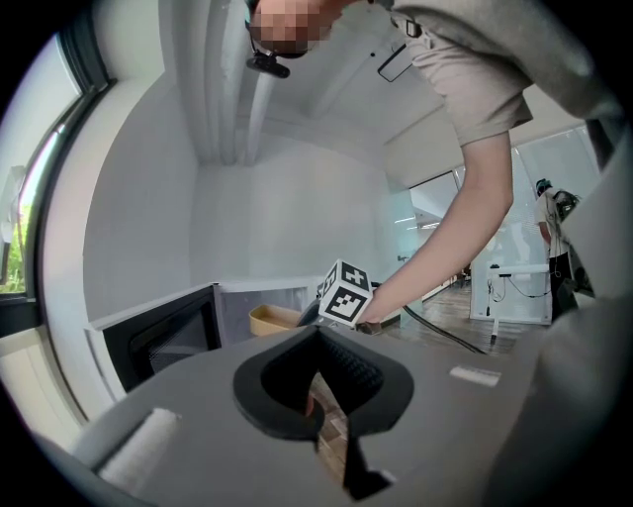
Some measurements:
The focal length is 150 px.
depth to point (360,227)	1.66m.
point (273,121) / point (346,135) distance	1.04m.
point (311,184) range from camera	1.41m.
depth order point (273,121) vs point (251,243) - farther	Point (273,121).
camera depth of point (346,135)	1.78m.
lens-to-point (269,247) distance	1.21m.
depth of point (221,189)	1.05m.
